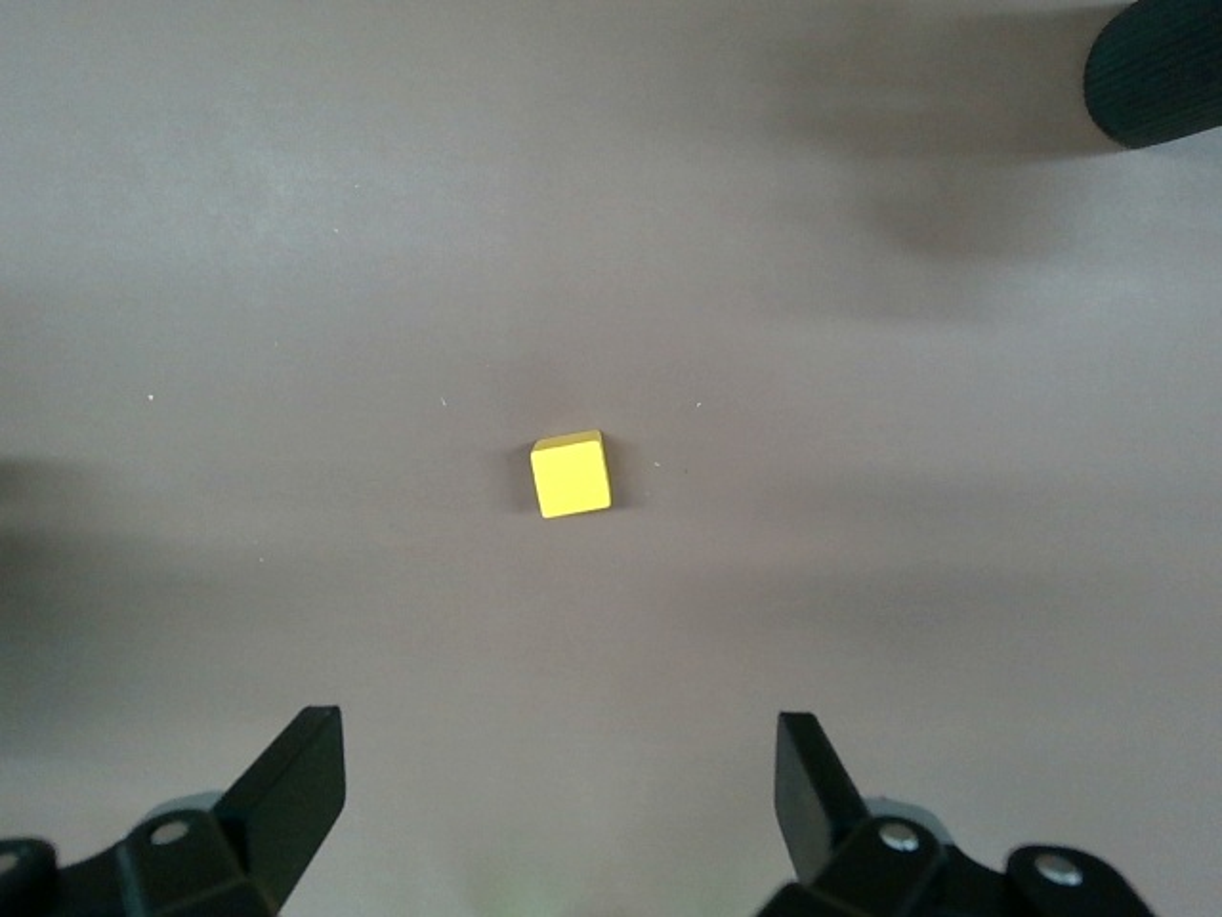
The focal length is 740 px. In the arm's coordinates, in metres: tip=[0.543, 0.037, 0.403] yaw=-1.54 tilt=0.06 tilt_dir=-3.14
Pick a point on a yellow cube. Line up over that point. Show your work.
Yellow cube: at (569, 463)
Where the gripper would land: (595, 457)
Offset right in the image ≈ -0.018 m
Offset up in the image ≈ -0.003 m
Image right, in the arm's axes = (cos(yaw), sin(yaw)) = (cos(-1.54), sin(-1.54)) = (0.031, -1.000)
Image up, in the arm's axes = (-sin(yaw), cos(yaw)) = (1.000, 0.031)
Move = offset right × image right + offset up × image up = -0.018 × (0.031, -1.000) + (-0.003) × (1.000, 0.031) = (-0.004, 0.018) m
Target = tip + move = (0.543, 0.037) + (-0.004, 0.018) = (0.539, 0.055) m
Distance to move = √((-0.004)² + 0.018²) = 0.018 m
Lined up already (within 0.02 m)? 0.018 < 0.02, so yes
